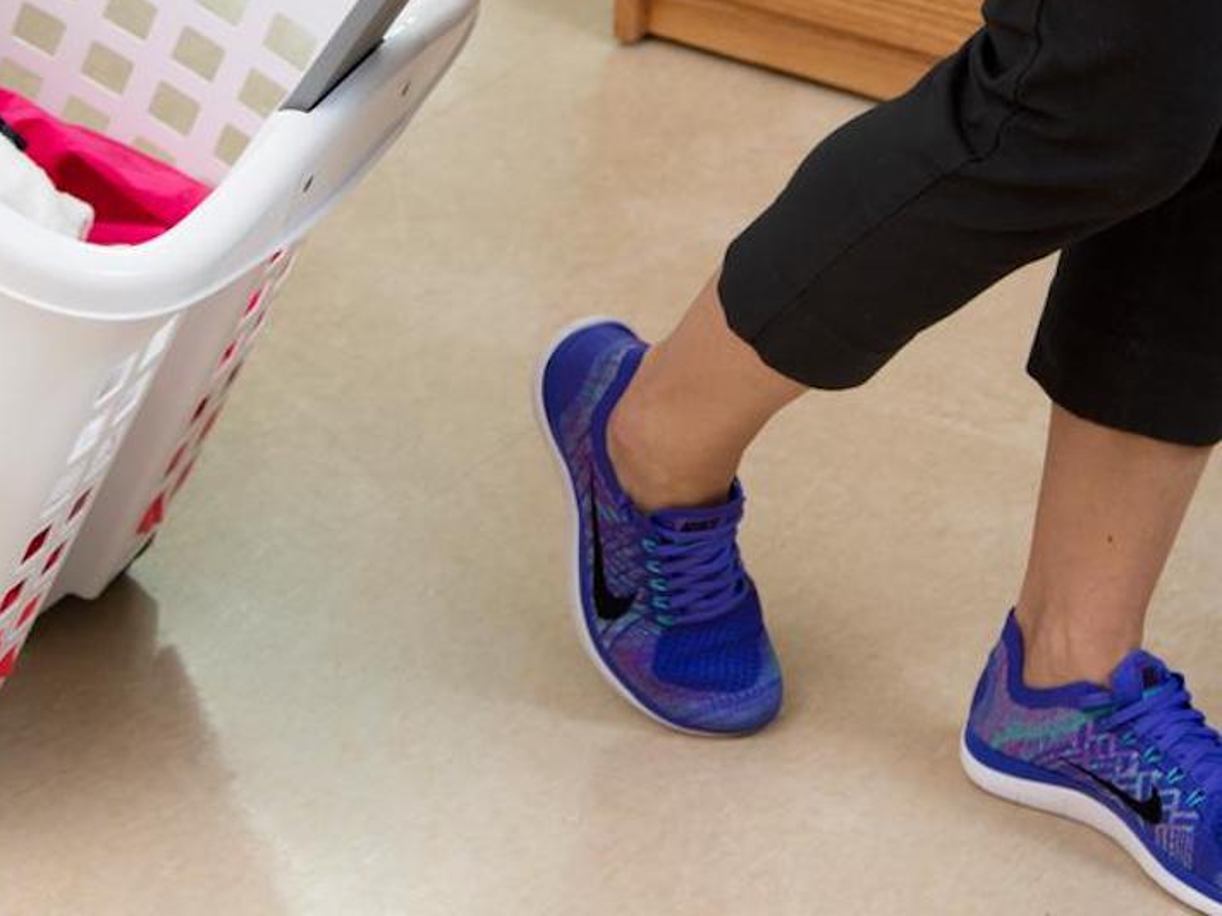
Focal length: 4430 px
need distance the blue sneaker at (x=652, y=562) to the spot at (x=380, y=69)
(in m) As the crow flies, the blue sneaker at (x=652, y=562) to the spot at (x=380, y=69) is 0.44 m.
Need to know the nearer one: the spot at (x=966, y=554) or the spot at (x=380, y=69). Looking at the spot at (x=966, y=554) and the spot at (x=380, y=69), the camera sits closer to the spot at (x=380, y=69).
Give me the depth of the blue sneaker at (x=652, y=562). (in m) The camera's distance to the blue sneaker at (x=652, y=562) comes out to 2.77 m.
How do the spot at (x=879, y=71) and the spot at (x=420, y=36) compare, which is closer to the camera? Of the two, the spot at (x=879, y=71) and the spot at (x=420, y=36), the one nearest the camera is the spot at (x=420, y=36).
